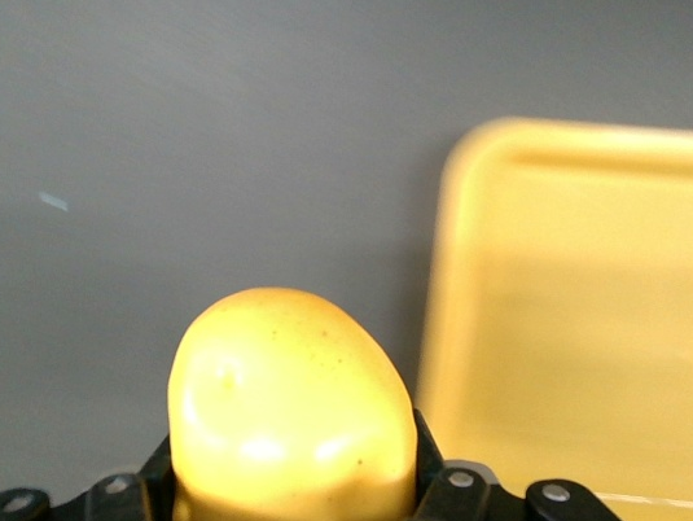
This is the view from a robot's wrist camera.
- distance camera to the point at (x=681, y=79) (metres): 0.287
- estimated depth of the point at (x=238, y=468) (metres): 0.116
- nearer of the point at (x=53, y=131) and the point at (x=27, y=455): point at (x=53, y=131)
